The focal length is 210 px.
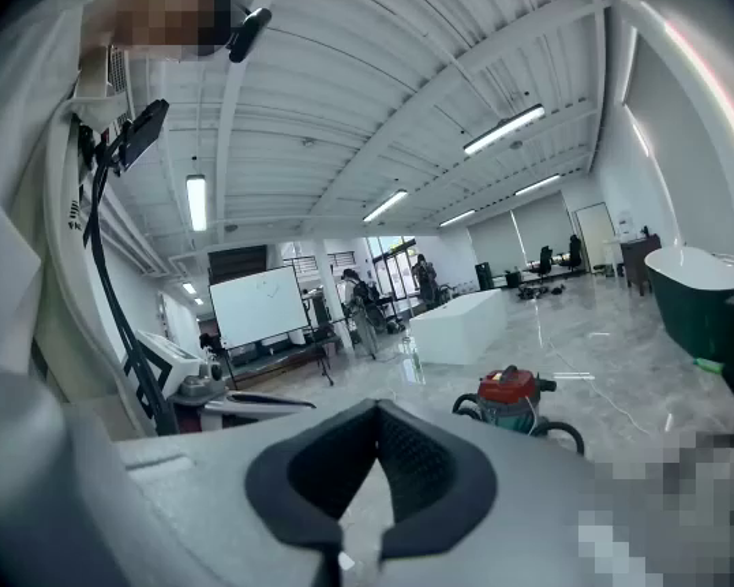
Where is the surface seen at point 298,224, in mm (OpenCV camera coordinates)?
(-1477, -1469, 4190)

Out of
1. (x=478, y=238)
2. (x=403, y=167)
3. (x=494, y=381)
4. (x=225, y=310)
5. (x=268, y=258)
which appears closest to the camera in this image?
(x=494, y=381)

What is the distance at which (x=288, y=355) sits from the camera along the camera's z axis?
3782 mm

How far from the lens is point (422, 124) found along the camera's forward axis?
2177 mm

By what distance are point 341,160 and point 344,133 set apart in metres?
0.511

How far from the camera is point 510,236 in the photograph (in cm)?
455.3

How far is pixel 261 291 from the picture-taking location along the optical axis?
2.618 m

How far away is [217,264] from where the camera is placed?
3770 millimetres

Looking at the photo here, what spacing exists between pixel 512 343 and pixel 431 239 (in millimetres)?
3469

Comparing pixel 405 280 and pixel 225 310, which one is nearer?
pixel 225 310

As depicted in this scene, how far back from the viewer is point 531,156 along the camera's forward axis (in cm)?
310.8

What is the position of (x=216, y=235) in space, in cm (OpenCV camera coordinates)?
(-282.6, -108.4, 333.6)

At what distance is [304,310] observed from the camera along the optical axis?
2816mm

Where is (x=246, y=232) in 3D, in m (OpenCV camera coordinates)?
(-2.347, -1.176, 3.631)

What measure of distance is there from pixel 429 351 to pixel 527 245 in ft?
15.073

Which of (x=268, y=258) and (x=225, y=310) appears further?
(x=268, y=258)

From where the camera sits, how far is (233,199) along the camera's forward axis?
2717 millimetres

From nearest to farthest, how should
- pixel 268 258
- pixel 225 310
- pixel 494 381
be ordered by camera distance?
1. pixel 494 381
2. pixel 225 310
3. pixel 268 258

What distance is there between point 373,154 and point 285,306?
2.302 m

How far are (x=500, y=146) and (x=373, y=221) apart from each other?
293.0 centimetres

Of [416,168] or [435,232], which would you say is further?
[435,232]

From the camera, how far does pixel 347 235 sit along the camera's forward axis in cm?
460.8

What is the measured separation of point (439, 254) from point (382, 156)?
286.8cm
